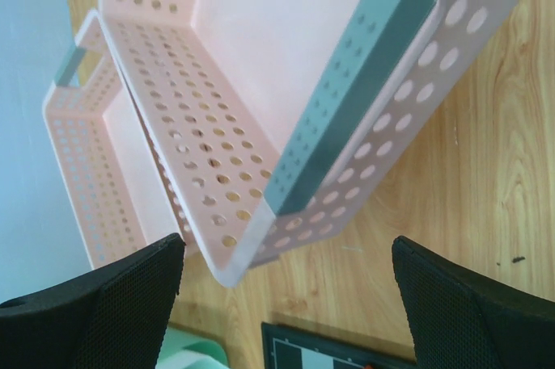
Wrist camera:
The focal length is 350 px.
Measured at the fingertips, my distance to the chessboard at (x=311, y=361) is 0.23m.
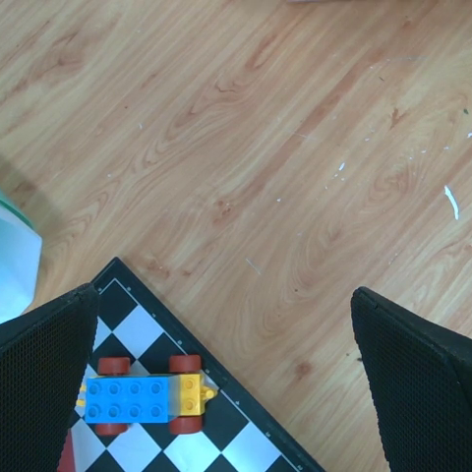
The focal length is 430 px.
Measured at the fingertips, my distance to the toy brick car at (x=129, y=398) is 0.20m.
